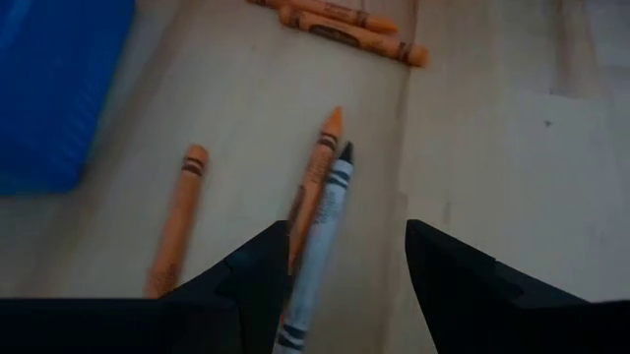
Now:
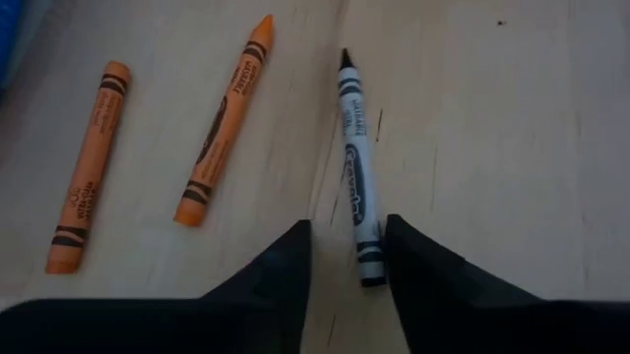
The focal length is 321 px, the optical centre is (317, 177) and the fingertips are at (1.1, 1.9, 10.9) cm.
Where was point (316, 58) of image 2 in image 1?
[383, 152]
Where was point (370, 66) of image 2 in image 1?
[432, 162]
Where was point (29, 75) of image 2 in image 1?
[111, 153]
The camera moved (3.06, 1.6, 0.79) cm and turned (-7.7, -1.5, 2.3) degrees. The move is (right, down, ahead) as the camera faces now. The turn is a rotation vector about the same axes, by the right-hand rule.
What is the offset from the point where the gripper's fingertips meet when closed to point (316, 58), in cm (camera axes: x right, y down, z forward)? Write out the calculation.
Same point in image 1: (383, 152)
Lens distortion: small
Without the rotation = (383, 152) rotated by (7.7, 1.5, -2.3) degrees = (391, 105)
Shift in x = 391 - 316 = 75 px
Pixels from centre = 391 - 317 = 74 px
Depth = (focal length × move right - pixels from centre × move ahead) / shift = (321 × 3.06 - 74 × 0.79) / 75 = (982.26 - 58.46) / 75 = 923.8 / 75 = 12.3 cm
Right of the camera = (x - centre x) × depth / focal length = (316 - 317) × 12.3 / 321 = 0.0 cm
Down from the camera = (y - centre y) × depth / focal length = (58 - 177) × 12.3 / 321 = -4.6 cm
Offset = (right, down, depth) - fingertips = (0.0, -4.6, 12.3) - (1.1, 1.9, 10.9) = (-1.1, -6.5, 1.4) cm
Would the fingertips close on that exact spot? no
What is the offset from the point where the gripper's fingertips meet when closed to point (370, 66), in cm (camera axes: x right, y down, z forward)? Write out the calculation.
Same point in image 1: (432, 162)
Lens distortion: small
Without the rotation = (432, 162) rotated by (7.7, 1.5, -2.3) degrees = (442, 113)
Shift in x = 442 - 370 = 72 px
Pixels from centre = 442 - 317 = 125 px
Depth = (focal length × move right - pixels from centre × move ahead) / shift = (321 × 3.06 - 125 × 0.79) / 72 = (982.26 - 98.75) / 72 = 883.51 / 72 = 12.3 cm
Right of the camera = (x - centre x) × depth / focal length = (370 - 317) × 12.3 / 321 = 2.0 cm
Down from the camera = (y - centre y) × depth / focal length = (66 - 177) × 12.3 / 321 = -4.3 cm
Offset = (right, down, depth) - fingertips = (2.0, -4.3, 12.3) - (1.1, 1.9, 10.9) = (0.9, -6.2, 1.4) cm
Would the fingertips close on that exact spot? no
